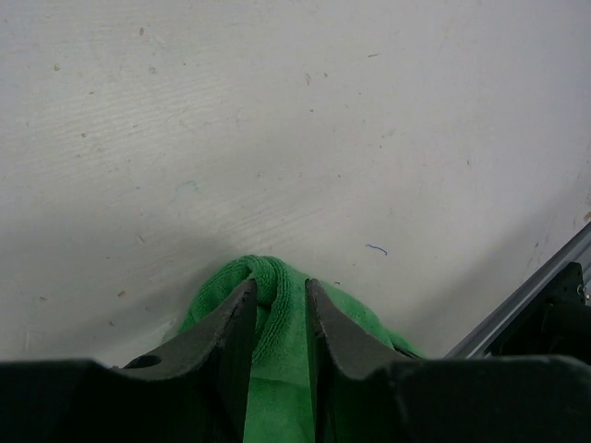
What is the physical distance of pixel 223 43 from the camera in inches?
8.01

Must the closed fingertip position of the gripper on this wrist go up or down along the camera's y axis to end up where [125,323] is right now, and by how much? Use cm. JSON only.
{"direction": "down", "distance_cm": 2.7}

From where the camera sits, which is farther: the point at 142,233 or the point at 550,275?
the point at 550,275

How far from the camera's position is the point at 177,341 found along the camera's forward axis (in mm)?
86

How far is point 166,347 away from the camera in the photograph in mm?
83

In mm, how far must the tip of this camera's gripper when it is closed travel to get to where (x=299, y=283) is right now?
29

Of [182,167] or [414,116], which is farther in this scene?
[414,116]

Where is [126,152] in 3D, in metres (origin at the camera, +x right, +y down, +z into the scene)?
(-0.088, -0.036, 0.181)

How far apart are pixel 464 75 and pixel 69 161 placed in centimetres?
31.9

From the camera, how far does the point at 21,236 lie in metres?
0.160

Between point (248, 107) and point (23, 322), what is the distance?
0.519ft

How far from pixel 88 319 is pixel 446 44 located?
1.093ft

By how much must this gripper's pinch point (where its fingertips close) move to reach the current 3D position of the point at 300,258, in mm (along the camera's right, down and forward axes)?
(8, -1, 94)

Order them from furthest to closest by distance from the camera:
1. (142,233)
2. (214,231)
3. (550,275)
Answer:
(550,275) > (214,231) > (142,233)

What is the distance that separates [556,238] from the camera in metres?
0.443

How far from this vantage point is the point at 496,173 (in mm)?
362

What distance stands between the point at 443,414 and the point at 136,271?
185mm

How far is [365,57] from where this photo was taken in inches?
10.22

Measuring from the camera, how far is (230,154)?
0.210 m

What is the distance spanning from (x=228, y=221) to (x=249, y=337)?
0.101 m

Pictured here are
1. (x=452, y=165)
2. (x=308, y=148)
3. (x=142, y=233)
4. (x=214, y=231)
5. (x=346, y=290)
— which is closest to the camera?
(x=142, y=233)

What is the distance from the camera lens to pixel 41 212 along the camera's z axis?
0.163 meters

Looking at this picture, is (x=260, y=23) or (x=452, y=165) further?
(x=452, y=165)

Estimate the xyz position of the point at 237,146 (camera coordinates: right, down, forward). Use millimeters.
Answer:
(-38, -46, 213)

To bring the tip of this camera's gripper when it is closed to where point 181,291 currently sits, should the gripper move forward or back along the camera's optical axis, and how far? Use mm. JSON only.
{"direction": "forward", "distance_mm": 52}

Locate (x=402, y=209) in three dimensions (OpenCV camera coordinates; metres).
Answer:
(0.081, -0.012, 0.291)

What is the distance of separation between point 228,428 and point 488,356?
0.364 m
